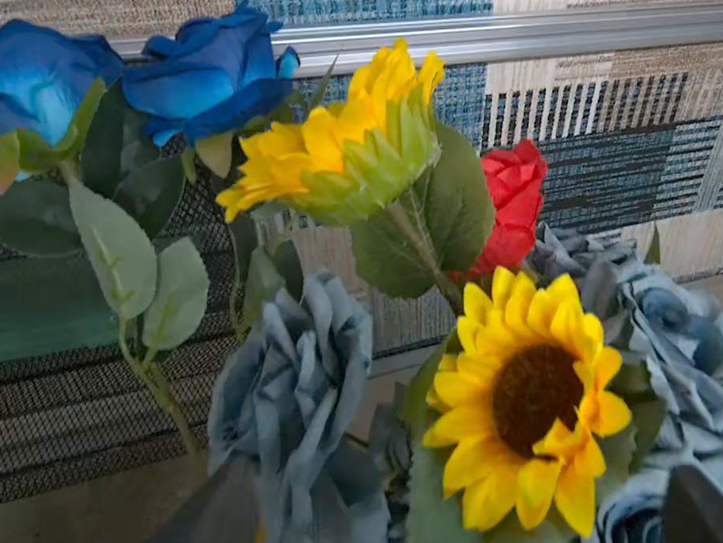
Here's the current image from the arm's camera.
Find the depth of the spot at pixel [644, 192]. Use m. approx. 0.61 meters
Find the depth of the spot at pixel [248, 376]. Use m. approx. 0.22 meters
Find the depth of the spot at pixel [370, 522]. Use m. approx. 0.20 meters
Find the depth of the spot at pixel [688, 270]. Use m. approx. 0.72 meters
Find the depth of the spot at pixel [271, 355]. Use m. approx. 0.21 meters
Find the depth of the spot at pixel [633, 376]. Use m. approx. 0.18 meters
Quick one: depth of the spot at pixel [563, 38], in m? approx. 0.43 meters
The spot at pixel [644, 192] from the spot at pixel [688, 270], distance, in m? approx. 0.19 meters
